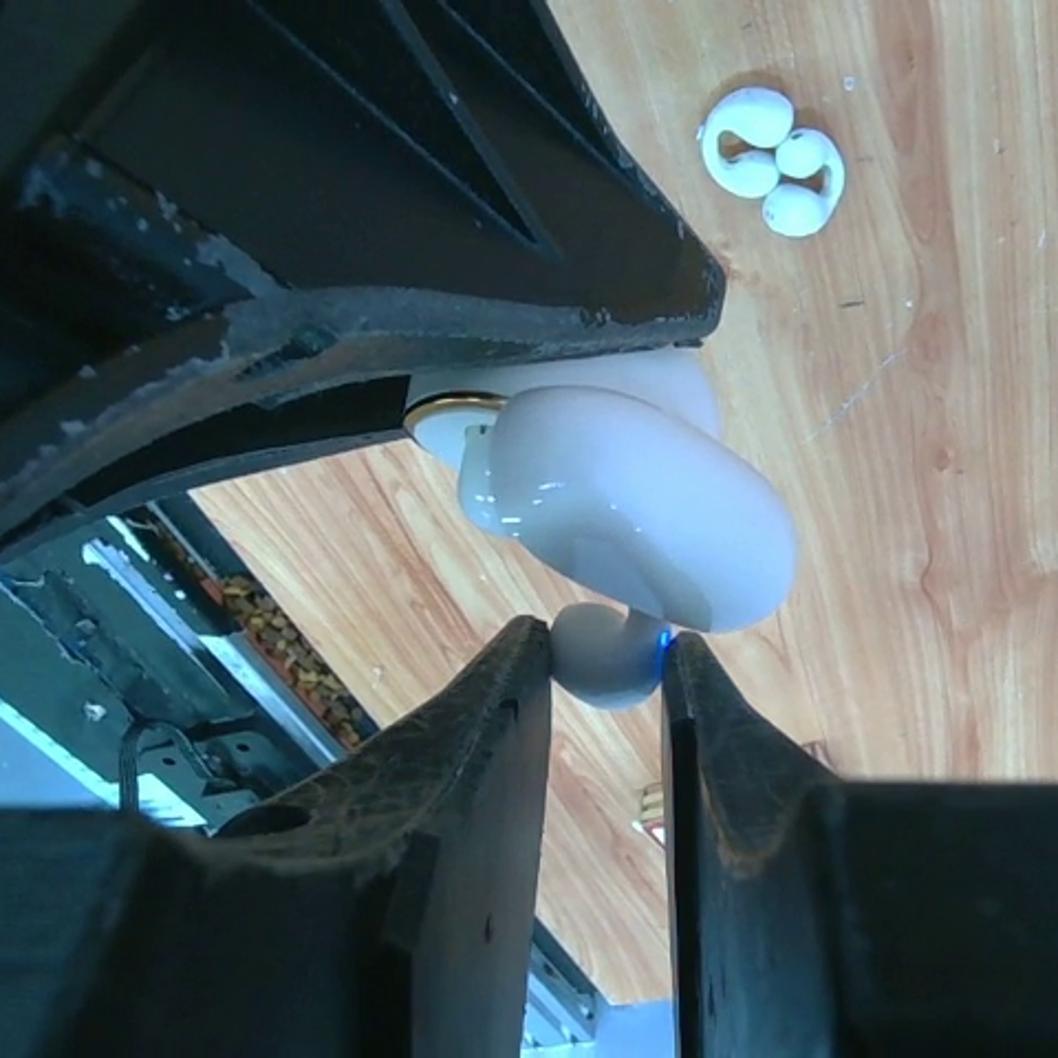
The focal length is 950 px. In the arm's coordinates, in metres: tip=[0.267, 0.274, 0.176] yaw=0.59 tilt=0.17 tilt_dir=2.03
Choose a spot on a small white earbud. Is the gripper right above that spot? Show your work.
Small white earbud: at (752, 111)
Where the gripper would land: (613, 222)
Offset right in the image ≈ 0.037 m
Offset up in the image ≈ 0.033 m
Image right, in the arm's axes = (cos(yaw), sin(yaw)) = (cos(0.59), sin(0.59)) = (0.831, 0.556)
Image up, in the arm's axes = (-sin(yaw), cos(yaw)) = (-0.556, 0.831)
Move = offset right × image right + offset up × image up = 0.037 × (0.831, 0.556) + 0.033 × (-0.556, 0.831) = (0.012, 0.048) m
Goal = tip + move = (0.267, 0.274) + (0.012, 0.048) = (0.279, 0.322) m
Length of the move = √(0.012² + 0.048²) = 0.049 m
Lined up (within 0.02 m)? 0.049 ≥ 0.02, so no
